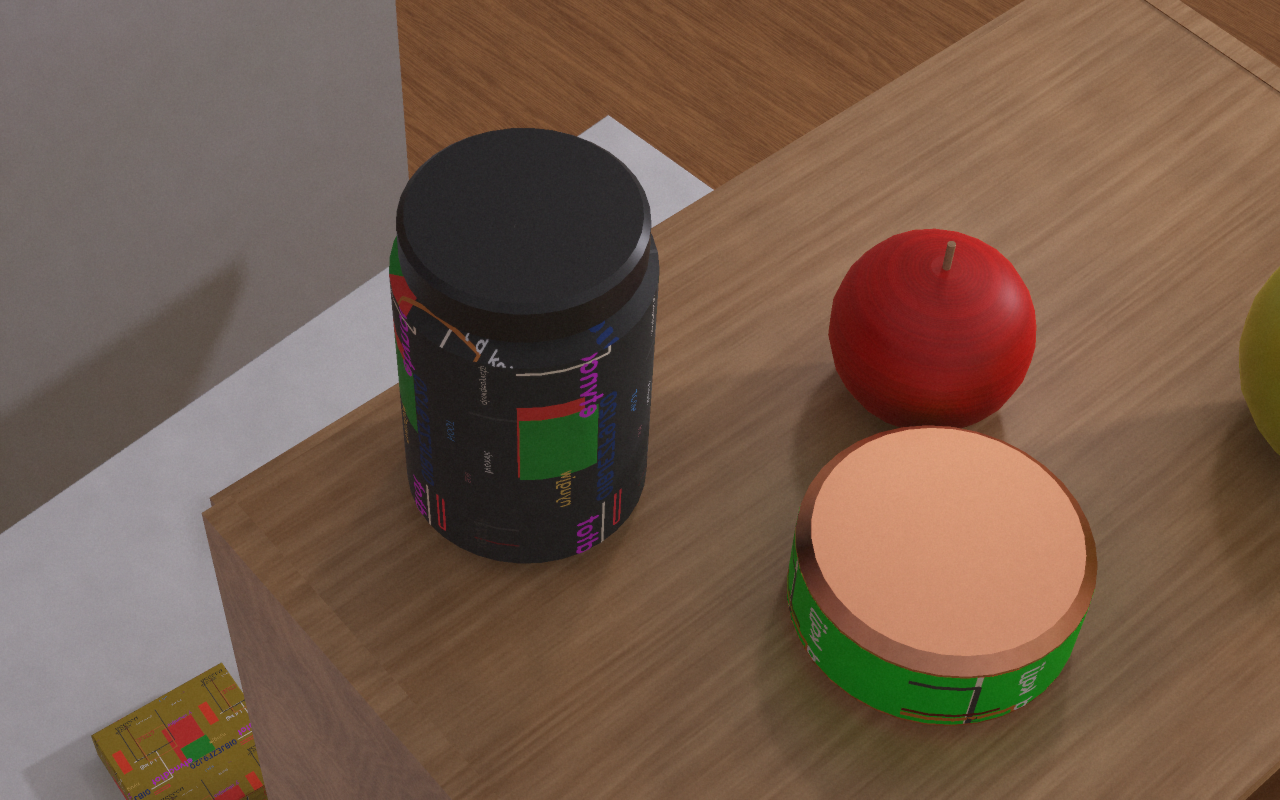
> what depth is the box @ (186, 745) at
Answer in centimetres. No need to be exact. Don't use digits.
one hundred ten centimetres
> In this picture, how far from the camera is the jar @ (525, 342) (centimetres)? No need to be exact. Don't use digits.
fifty-two centimetres
> How far is the surface at (1170, 165) from me, looking through this camera (centimetres)? No need to be exact. Don't use digits.
seventy-one centimetres
> how far is the jar @ (525, 342) from the box @ (186, 745) in real life
Answer in centimetres. No need to be exact. Don't use digits.
sixty-five centimetres
> Between the surface at (413, 134) and the surface at (405, 651), which is at greater depth?
the surface at (413, 134)
> Estimate the distance that separates the can @ (940, 574) and the surface at (397, 433). Answer in centimetres. No need to be exact. Don't use digits.
eighteen centimetres
